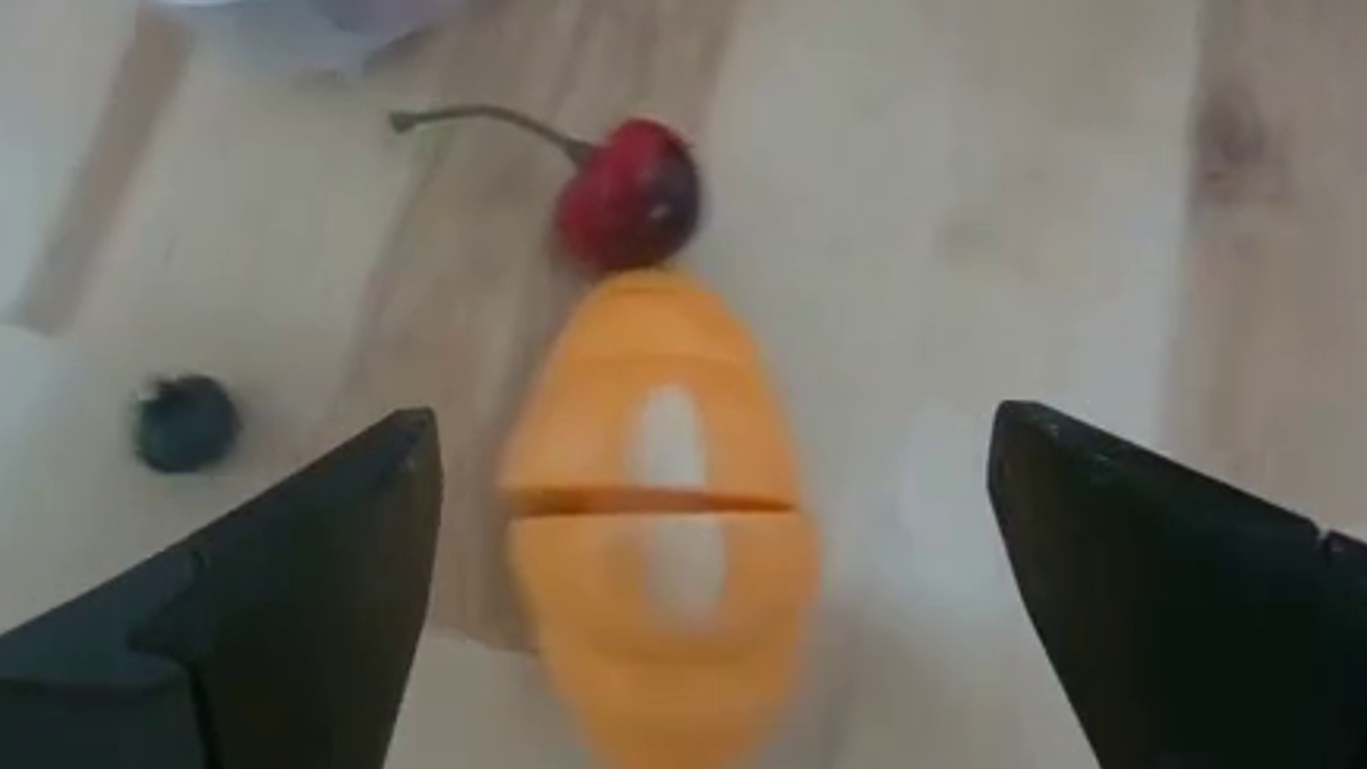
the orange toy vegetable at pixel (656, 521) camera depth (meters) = 0.126
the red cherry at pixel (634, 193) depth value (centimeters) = 16.2
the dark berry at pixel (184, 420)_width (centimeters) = 1.5
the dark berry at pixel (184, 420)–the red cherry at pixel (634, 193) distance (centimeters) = 7.5
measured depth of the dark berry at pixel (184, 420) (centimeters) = 15.1
